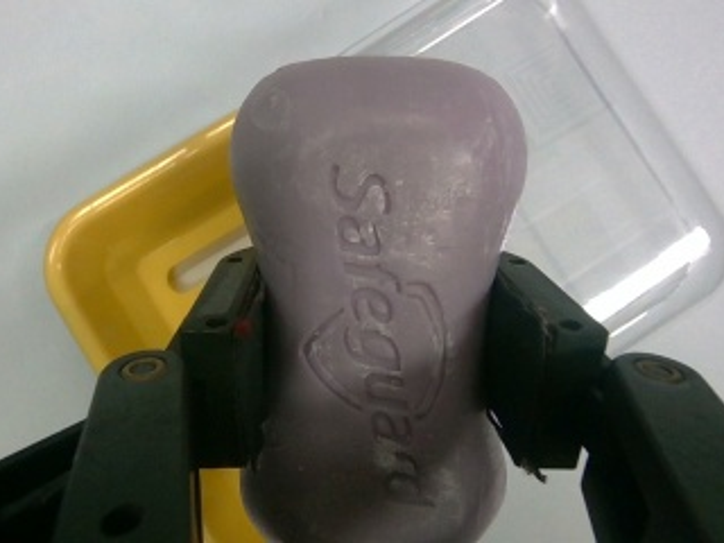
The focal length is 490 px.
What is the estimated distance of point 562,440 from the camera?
0.07m

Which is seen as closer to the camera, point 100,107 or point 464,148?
point 464,148

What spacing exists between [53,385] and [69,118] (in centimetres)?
9.6

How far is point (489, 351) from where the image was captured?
84 mm

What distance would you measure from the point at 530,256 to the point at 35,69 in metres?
0.19

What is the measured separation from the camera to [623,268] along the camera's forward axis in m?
0.18

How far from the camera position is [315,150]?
0.222ft

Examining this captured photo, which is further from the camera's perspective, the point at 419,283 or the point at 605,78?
the point at 605,78

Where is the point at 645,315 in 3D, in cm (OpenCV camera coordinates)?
(10.1, 1.6, 18.2)

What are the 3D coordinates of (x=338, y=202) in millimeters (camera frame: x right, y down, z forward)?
(-3, -10, 68)

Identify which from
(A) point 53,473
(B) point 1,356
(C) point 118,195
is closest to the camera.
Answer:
(A) point 53,473

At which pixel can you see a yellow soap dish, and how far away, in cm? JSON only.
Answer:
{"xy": [114, 261], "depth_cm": 15.1}

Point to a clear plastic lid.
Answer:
[593, 193]

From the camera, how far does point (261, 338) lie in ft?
0.26

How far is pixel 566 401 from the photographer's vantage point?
2.80 inches

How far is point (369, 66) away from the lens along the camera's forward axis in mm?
74

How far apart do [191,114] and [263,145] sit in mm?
117

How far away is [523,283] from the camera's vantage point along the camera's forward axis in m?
0.08
